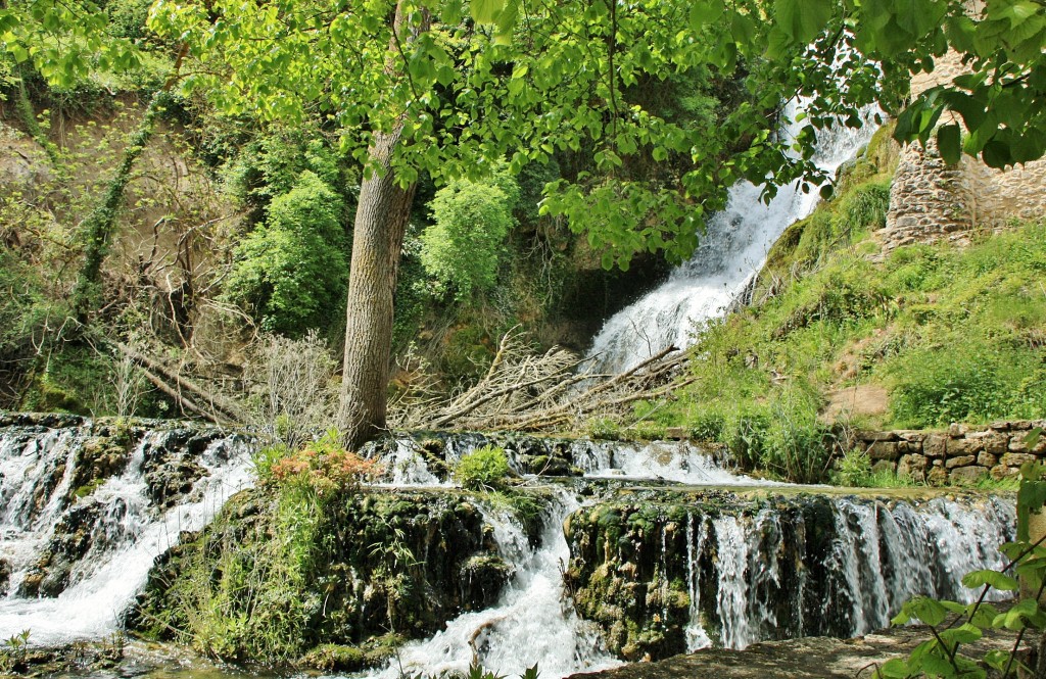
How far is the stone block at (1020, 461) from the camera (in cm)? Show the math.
Edges: (1000, 458), (1036, 459)
Real span ≈ 35.9 cm
Span in pixels = sqrt((1036 - 1000)^2 + (459 - 458)^2) = 36 px
Focal length ≈ 710 px
Distance = focal length * real span / span in pixels = 710 * 35.9 / 36 = 708.0 cm
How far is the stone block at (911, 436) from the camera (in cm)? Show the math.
Edges: (896, 435), (924, 435)
Real span ≈ 31.4 cm
Span in pixels = 924 - 896 = 28 px
Distance = focal length * real span / span in pixels = 710 * 31.4 / 28 = 796.2 cm
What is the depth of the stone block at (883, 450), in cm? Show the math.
Edges: (868, 450), (898, 450)
Real span ≈ 34.8 cm
Span in pixels = 898 - 868 = 30 px
Distance = focal length * real span / span in pixels = 710 * 34.8 / 30 = 823.6 cm
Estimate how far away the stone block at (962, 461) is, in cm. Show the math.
Edges: (945, 464), (975, 458)
Real span ≈ 32.9 cm
Span in pixels = sqrt((975 - 945)^2 + (464 - 458)^2) = 31 px
Distance = focal length * real span / span in pixels = 710 * 32.9 / 31 = 753.5 cm
